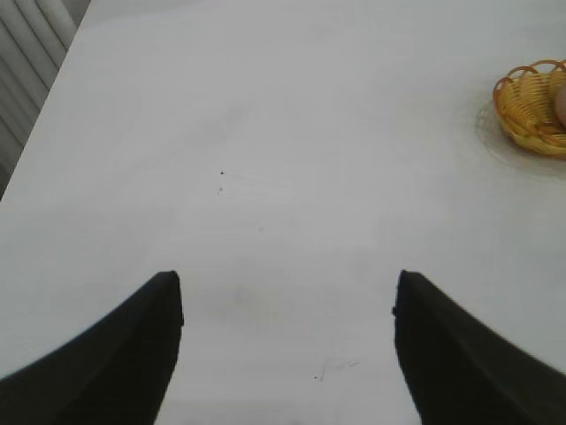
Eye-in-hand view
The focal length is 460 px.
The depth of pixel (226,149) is 458mm.
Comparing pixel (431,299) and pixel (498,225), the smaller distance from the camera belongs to pixel (431,299).
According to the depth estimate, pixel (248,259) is 380mm from the camera.
